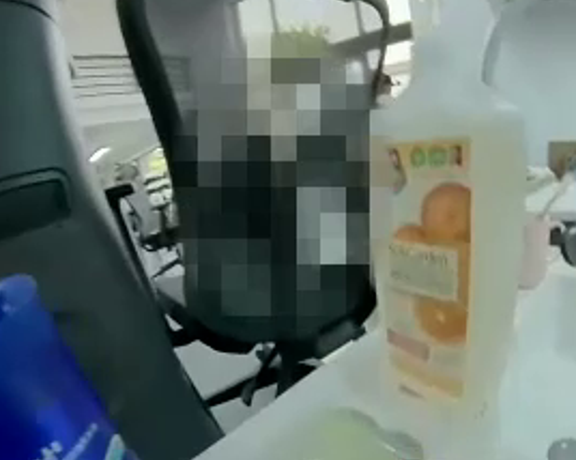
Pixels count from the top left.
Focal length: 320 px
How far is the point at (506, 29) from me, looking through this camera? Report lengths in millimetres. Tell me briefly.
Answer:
Somewhere near 3668 mm.
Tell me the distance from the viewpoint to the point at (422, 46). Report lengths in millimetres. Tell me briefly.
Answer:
The camera is 182 mm from the point at (422, 46).
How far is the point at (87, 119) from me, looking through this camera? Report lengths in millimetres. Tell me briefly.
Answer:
Roughly 4884 mm from the viewpoint.
